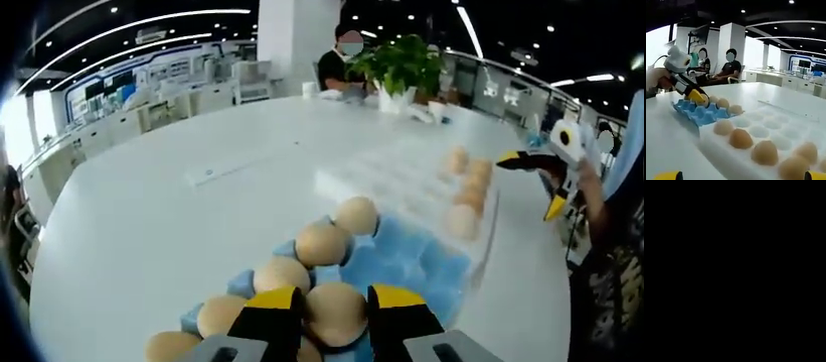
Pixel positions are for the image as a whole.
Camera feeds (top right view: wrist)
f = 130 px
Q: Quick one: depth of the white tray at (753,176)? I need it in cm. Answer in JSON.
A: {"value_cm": 13.6}
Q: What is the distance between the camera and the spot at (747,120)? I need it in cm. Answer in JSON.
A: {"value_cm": 30.1}
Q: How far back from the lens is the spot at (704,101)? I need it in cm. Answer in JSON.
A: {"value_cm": 37.2}
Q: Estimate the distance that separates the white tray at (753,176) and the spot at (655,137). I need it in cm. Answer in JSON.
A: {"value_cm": 25.8}
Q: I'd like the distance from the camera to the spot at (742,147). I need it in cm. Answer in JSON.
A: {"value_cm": 18.9}
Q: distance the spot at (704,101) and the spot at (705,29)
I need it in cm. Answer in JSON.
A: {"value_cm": 177.3}
